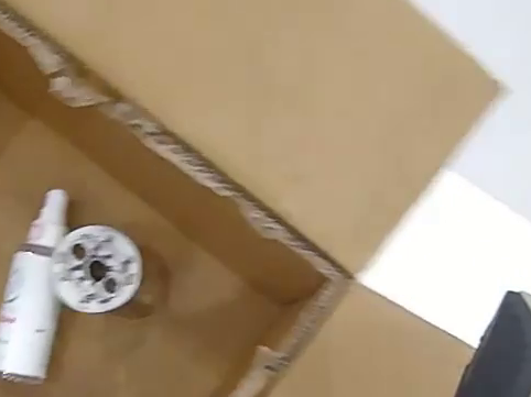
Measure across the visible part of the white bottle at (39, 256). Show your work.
Physical size ≈ 13.9 cm
Edge pixels: (14, 380), (53, 190)
Apparent size = √((53 - 14)² + (380 - 190)²) = 194 px
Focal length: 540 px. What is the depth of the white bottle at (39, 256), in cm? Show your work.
Distance = focal length × physical size / apparent size = 540 × 13.9 / 194 = 38.7 cm
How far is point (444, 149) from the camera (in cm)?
26.8
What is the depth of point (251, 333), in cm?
41.3
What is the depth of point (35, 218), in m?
0.409
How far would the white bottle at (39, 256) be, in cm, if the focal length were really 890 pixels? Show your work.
Distance = focal length × physical size / apparent size = 890 × 13.9 / 194 = 63.8 cm
